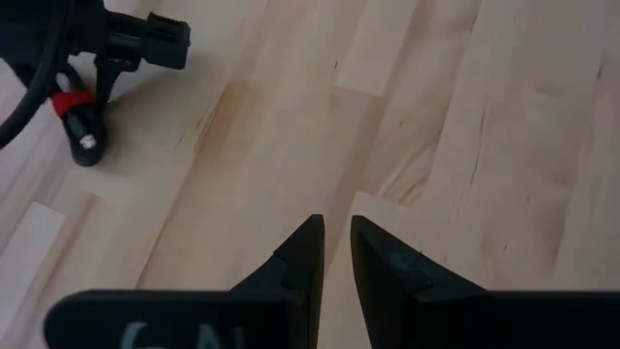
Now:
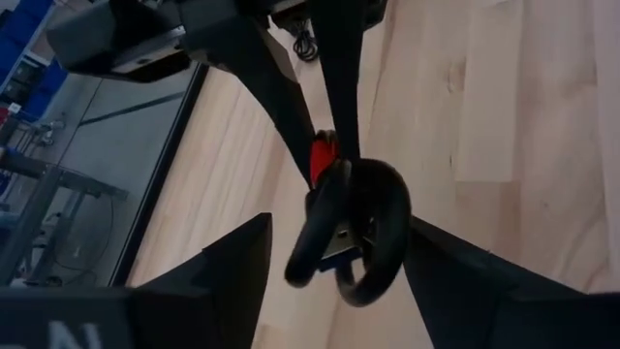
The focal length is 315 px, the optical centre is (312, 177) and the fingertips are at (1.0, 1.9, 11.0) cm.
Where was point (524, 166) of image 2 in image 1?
[394, 86]
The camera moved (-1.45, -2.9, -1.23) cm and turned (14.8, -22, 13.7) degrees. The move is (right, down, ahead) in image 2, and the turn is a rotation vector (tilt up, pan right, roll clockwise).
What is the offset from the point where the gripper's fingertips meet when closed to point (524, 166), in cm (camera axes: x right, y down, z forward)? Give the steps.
Same point in image 1: (394, 86)
Lens distortion: small
Corrected for the turn = (394, 86) rotated by (-14.8, 22, -13.7) degrees = (517, 127)
Disparity in y = 127 − 166 = -39 px
Pixels from centre = 127 − 177 = -50 px
Depth = (focal length × move down − pixels from centre × move ahead) / disparity = (315 × (-2.9) − (-50) × (-1.23)) / (-39) = (-913.5 − 61.5) / (-39) = -975 / (-39) = 25.0 cm
Right of the camera ≈ 17.1 cm
Down from the camera ≈ -0.9 cm
From the fingertips = (right, down, depth) − fingertips = (17.1, -0.9, 25.0) − (1.0, 1.9, 11.0) = (16.1, -2.8, 14.0) cm
Between the fingers? no
